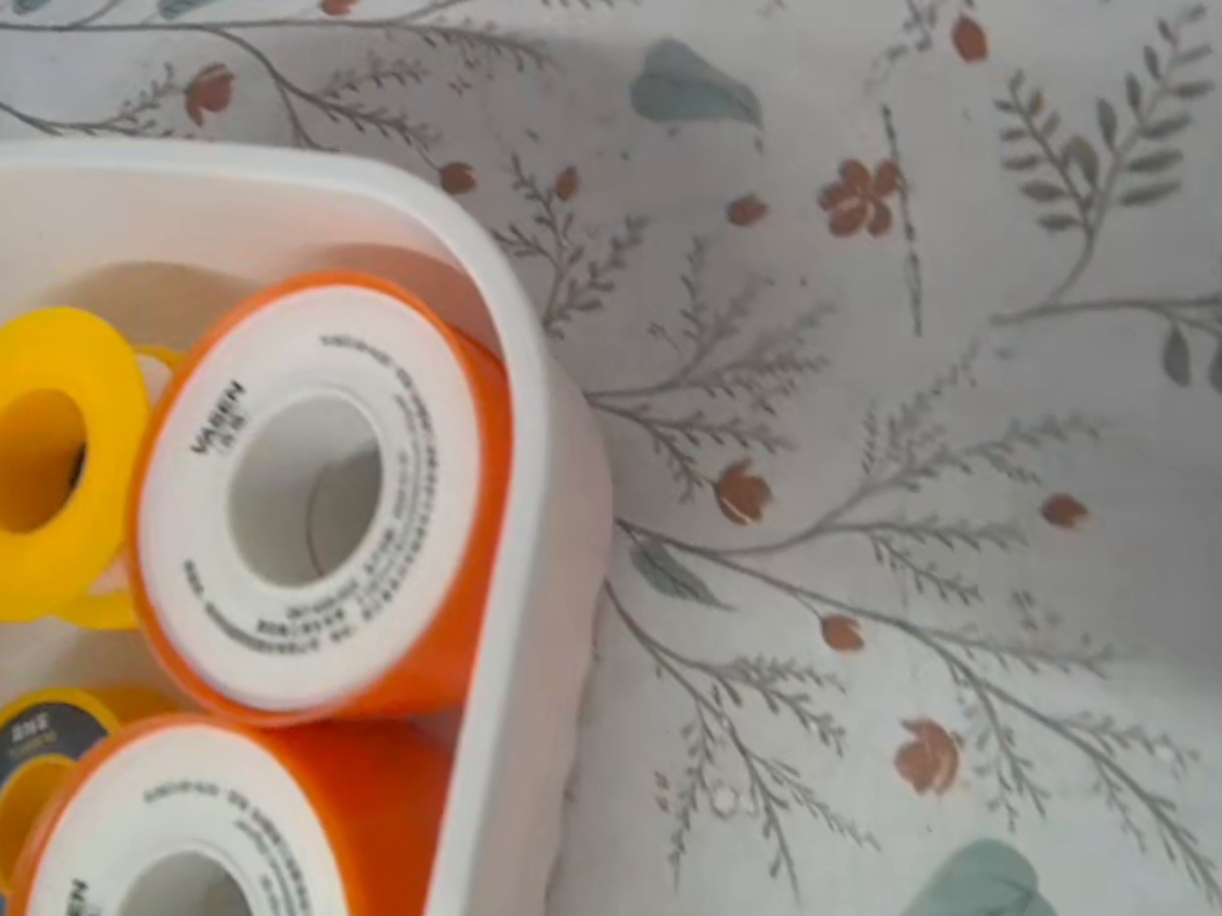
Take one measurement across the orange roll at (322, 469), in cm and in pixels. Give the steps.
True size ≈ 7.2 cm
Edges: (310, 721), (332, 274)
Apparent size = √((332 − 310)² + (721 − 274)²) = 448 px
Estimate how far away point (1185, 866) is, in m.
0.176
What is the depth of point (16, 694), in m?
0.249
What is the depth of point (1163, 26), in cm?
20.8
